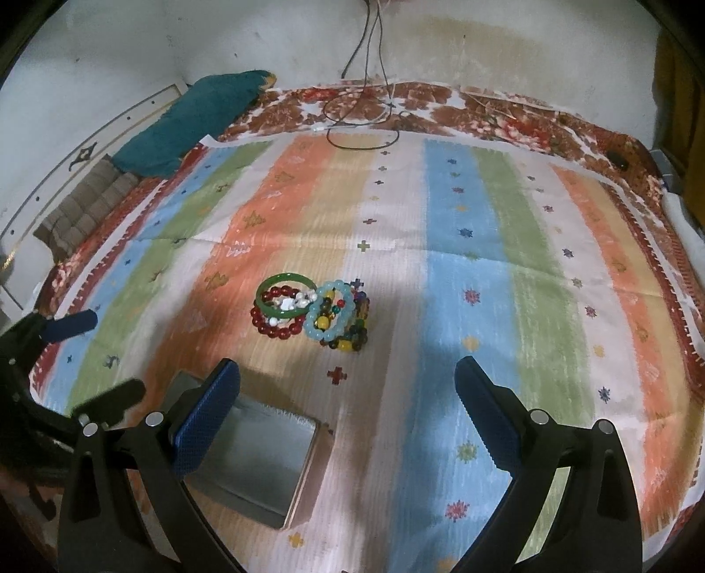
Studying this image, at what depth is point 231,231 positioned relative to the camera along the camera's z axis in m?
0.408

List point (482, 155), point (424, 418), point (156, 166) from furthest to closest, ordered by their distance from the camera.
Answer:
point (156, 166), point (482, 155), point (424, 418)

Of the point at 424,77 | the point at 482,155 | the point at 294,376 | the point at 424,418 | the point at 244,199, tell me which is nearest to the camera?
the point at 424,418

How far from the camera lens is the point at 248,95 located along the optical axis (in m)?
0.768

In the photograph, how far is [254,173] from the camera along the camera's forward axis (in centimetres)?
52.2

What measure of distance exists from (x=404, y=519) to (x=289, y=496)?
0.332 feet

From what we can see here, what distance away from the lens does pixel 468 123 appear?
615 mm

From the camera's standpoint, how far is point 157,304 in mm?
327

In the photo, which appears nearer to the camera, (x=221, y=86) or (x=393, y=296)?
(x=393, y=296)

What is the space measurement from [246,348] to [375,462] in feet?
0.601

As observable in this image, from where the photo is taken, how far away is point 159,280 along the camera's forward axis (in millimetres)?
357

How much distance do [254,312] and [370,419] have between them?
182mm

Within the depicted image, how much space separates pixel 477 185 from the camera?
43.9 cm

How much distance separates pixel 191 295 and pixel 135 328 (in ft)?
0.372

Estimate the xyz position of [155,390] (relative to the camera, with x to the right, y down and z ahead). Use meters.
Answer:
(-0.233, 0.120, 0.242)

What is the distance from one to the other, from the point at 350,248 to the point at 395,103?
0.622 m

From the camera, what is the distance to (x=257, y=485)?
0.190m

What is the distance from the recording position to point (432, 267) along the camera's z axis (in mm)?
321

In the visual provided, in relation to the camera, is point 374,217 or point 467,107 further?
point 467,107

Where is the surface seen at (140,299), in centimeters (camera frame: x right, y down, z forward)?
(-33.7, 1.7, 33.7)

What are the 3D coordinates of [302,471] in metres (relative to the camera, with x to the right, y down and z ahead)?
(-0.033, 0.124, 0.152)

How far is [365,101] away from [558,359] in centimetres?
84.1
